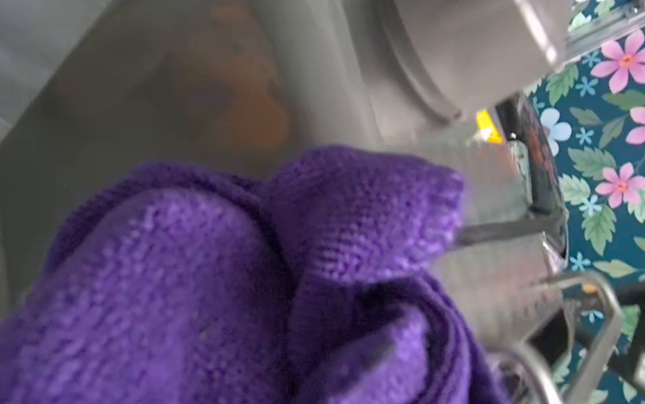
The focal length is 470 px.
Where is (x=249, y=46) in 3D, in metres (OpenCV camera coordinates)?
(-0.024, -0.046, 0.144)

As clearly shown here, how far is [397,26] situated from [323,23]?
0.118ft

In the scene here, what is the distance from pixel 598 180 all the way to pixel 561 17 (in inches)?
30.69

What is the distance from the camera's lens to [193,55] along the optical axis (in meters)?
0.163

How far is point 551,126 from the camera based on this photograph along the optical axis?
89.1 cm

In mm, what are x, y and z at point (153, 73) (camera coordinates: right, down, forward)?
(-68, -48, 180)

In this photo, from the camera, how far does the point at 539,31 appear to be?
0.155 metres

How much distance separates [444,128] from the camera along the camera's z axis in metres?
0.187

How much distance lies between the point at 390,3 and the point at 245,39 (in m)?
0.054

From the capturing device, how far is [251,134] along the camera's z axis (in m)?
0.145

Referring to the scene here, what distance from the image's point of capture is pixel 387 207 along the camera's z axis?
7.6cm

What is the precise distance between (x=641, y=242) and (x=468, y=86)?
77.8cm

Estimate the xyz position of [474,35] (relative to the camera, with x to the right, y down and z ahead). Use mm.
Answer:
(51, -53, 158)

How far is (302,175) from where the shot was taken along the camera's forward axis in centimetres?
8.7

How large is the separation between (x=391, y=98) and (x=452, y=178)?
8.4cm

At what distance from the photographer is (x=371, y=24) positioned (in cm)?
16.2

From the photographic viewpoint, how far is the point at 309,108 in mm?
133
